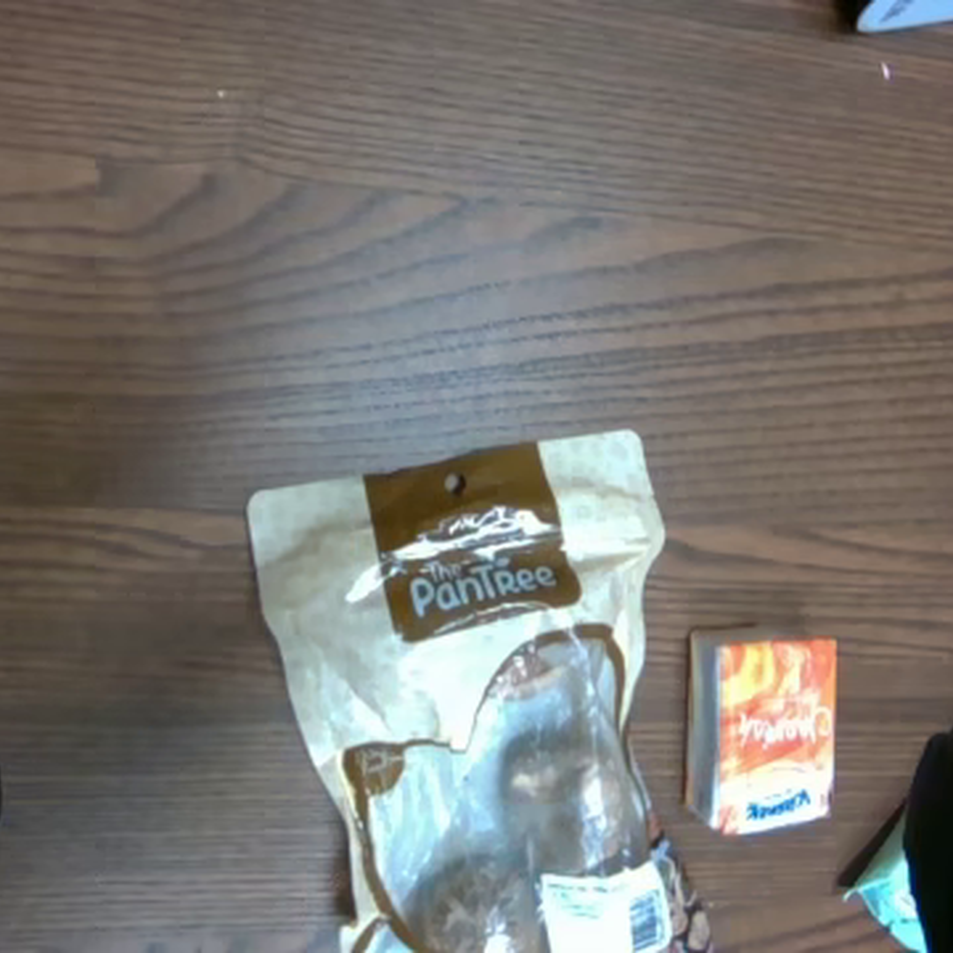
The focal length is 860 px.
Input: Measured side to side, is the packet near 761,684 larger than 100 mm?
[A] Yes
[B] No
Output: B
